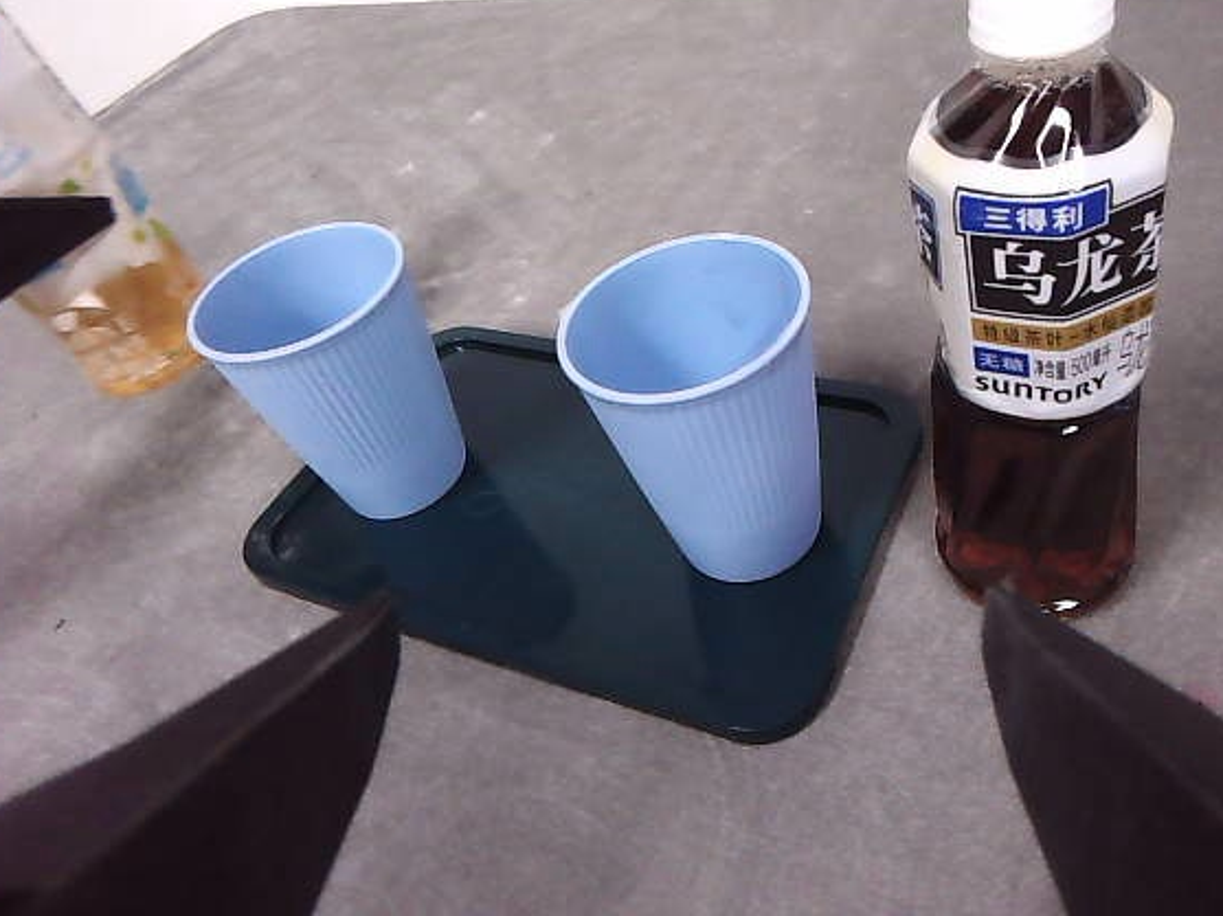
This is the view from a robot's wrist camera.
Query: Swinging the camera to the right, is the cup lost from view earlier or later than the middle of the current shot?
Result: earlier
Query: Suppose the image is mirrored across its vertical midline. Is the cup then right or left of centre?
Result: right
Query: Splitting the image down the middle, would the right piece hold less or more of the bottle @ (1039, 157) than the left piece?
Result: more
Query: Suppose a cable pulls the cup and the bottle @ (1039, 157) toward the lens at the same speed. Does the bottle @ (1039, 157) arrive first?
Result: yes
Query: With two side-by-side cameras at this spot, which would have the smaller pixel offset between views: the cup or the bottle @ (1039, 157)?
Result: the cup
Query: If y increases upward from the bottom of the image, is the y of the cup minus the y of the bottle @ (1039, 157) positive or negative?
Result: negative
